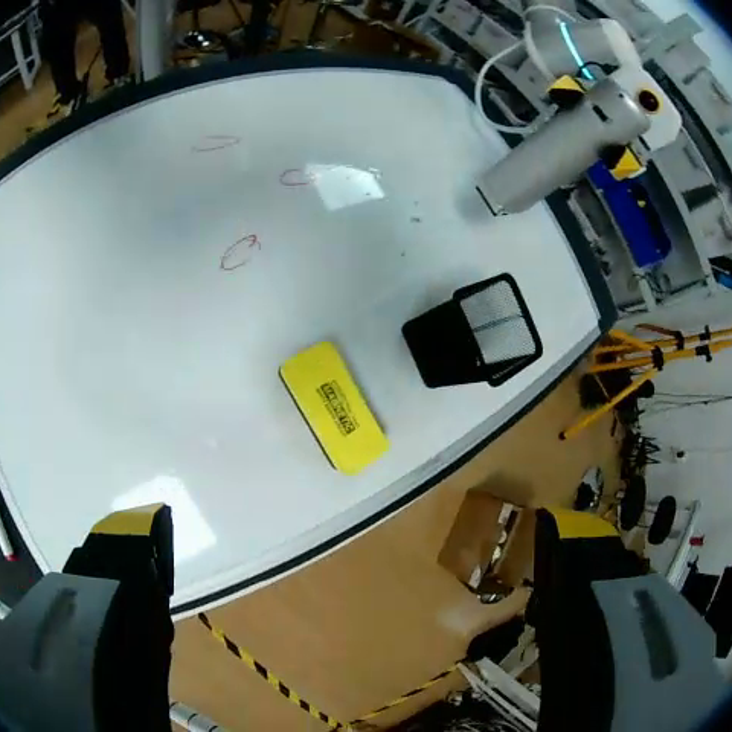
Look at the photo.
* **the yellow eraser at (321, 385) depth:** 25.9 cm.
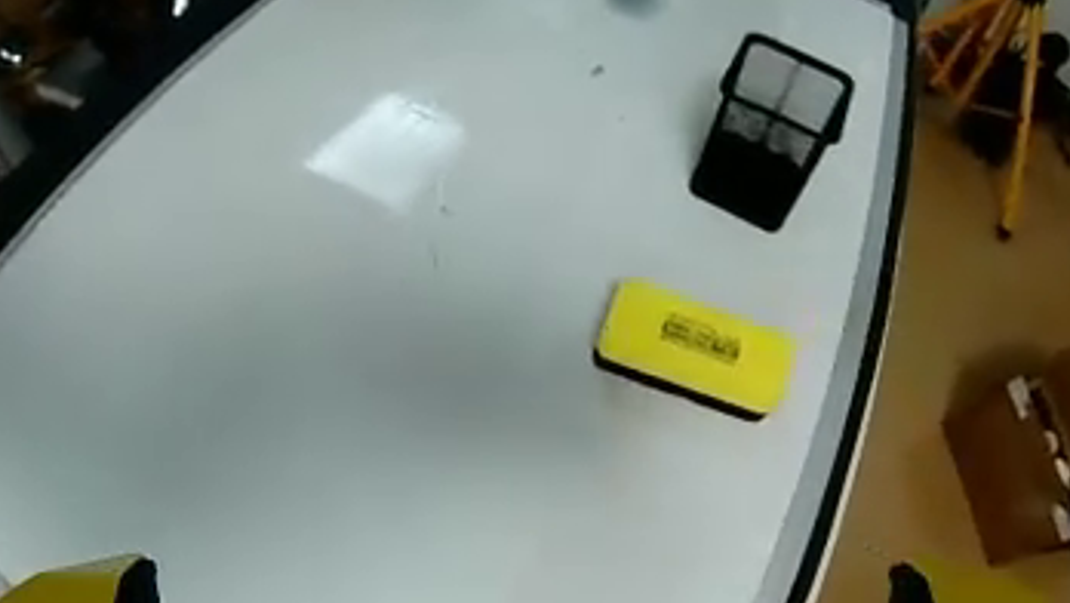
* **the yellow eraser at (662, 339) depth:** 35.4 cm.
